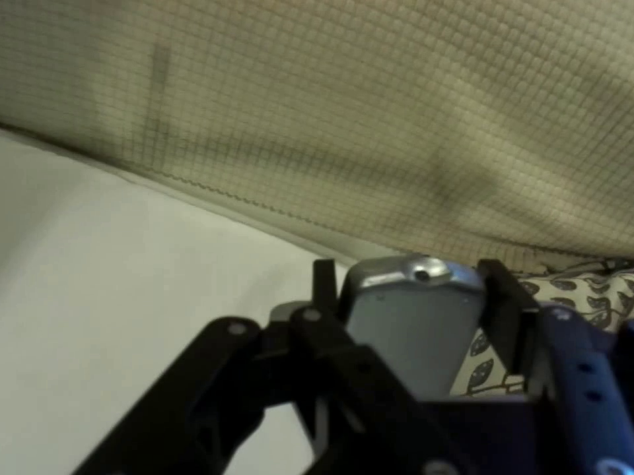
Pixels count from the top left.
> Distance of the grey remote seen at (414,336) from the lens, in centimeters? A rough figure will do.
16 centimeters
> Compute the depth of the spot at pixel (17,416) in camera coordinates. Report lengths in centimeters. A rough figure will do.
21 centimeters
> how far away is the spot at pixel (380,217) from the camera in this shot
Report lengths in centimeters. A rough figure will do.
33 centimeters
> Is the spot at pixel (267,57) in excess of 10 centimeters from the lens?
yes
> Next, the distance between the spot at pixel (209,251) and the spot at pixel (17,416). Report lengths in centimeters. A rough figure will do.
13 centimeters
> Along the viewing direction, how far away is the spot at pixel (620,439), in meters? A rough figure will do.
0.07 meters
